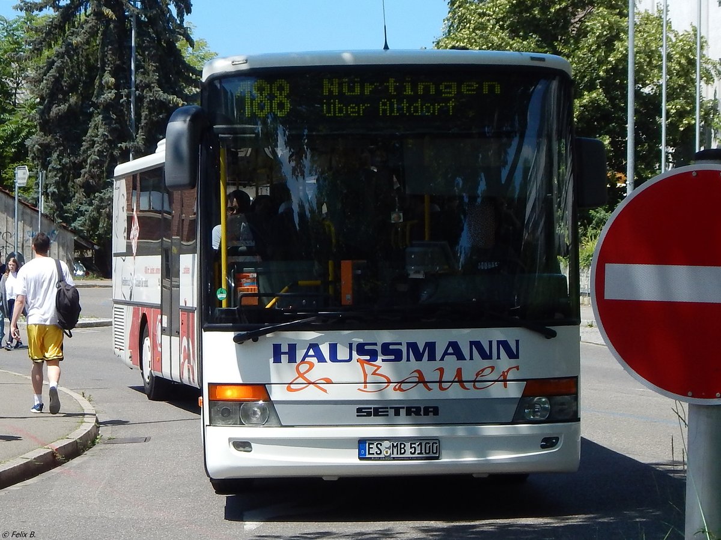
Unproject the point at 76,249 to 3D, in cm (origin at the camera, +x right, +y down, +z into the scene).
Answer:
(-1607, -114, 5906)

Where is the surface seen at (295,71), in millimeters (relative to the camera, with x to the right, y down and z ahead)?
(-413, -1274, 6672)

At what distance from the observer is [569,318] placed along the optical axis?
6.61 meters

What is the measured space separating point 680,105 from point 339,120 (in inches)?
1550

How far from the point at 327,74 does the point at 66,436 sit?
4.87m

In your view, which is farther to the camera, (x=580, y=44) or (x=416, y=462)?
(x=580, y=44)

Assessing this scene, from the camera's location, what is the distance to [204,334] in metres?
6.59

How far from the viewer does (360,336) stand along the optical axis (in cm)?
648

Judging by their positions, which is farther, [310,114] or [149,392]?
[149,392]

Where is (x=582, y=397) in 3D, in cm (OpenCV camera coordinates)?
(289, 166, 1358)

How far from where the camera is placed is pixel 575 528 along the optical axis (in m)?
6.40

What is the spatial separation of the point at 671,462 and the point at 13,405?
7.16 meters

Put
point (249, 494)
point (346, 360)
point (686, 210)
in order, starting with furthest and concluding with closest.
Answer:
point (249, 494)
point (346, 360)
point (686, 210)

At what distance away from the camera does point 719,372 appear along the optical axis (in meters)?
3.21

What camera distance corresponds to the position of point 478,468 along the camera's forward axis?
650 cm

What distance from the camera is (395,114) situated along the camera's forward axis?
664 centimetres

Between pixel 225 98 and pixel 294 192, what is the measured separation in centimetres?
75

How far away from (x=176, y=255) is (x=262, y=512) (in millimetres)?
4595

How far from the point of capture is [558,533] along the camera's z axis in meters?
6.27

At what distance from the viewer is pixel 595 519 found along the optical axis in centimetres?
666

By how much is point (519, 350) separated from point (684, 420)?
5.97ft

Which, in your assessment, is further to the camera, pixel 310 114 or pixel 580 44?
pixel 580 44

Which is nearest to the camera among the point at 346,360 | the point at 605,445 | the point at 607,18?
the point at 346,360
